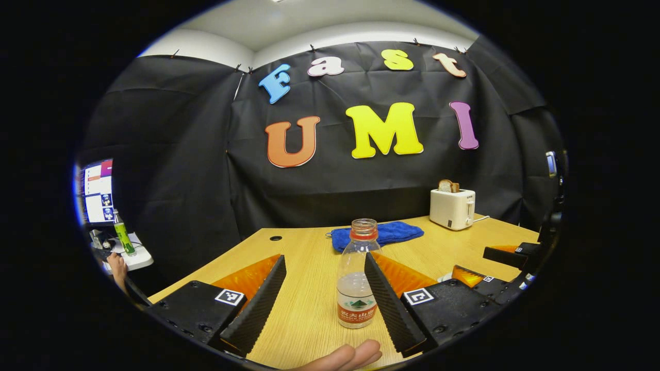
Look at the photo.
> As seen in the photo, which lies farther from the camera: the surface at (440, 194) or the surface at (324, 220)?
surface at (324, 220)
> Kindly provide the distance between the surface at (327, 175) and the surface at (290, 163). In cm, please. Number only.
18.9
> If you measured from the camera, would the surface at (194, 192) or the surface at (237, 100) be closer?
surface at (194, 192)
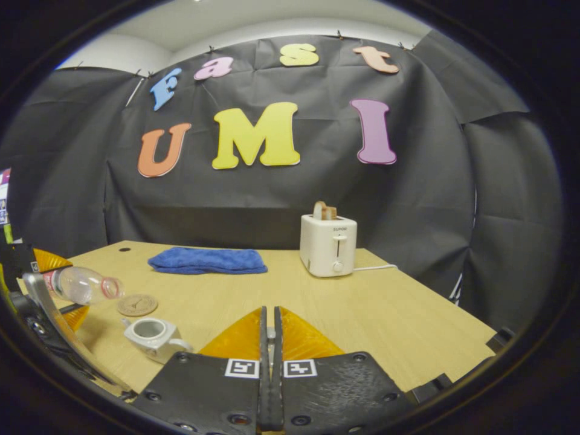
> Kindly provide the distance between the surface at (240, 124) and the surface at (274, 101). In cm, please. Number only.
19.1
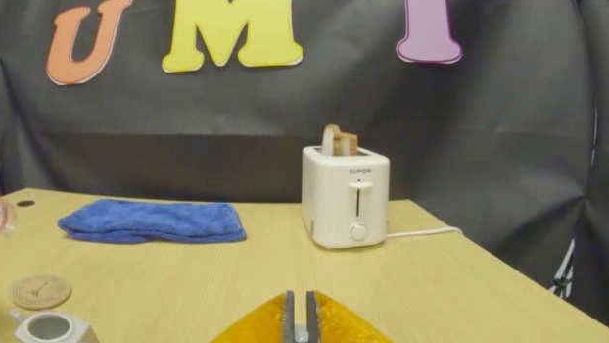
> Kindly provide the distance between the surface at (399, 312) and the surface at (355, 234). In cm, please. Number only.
19.9
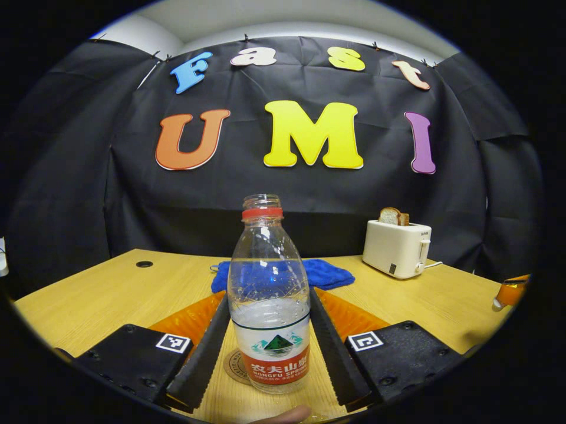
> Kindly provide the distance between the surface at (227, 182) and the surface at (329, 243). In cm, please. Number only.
39.6
